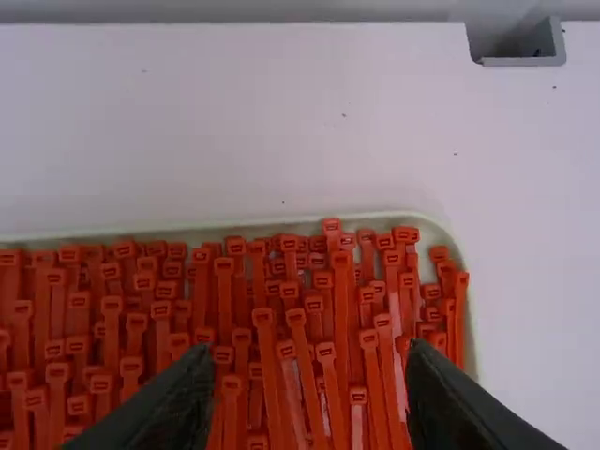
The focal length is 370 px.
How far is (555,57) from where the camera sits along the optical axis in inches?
9.40

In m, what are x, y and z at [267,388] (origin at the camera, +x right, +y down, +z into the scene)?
(-0.019, 0.074, 0.170)

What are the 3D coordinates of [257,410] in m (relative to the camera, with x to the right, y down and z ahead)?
(-0.024, 0.085, 0.170)

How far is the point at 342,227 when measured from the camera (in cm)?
19.3

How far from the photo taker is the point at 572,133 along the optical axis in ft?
0.759

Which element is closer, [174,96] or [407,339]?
[407,339]

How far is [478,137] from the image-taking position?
0.731 feet

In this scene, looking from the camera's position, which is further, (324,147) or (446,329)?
(324,147)

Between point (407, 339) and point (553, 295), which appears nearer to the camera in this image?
point (407, 339)

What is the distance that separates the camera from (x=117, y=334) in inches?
6.56

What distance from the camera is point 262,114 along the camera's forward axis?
0.681 ft

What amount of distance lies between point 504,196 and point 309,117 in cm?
12.6

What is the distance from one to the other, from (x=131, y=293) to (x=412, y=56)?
0.209m

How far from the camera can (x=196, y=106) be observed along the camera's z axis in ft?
0.667

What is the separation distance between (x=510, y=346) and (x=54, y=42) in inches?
11.99

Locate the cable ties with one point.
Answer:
(280,308)

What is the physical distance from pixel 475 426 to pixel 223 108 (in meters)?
0.193

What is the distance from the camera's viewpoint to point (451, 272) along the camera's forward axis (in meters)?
0.194
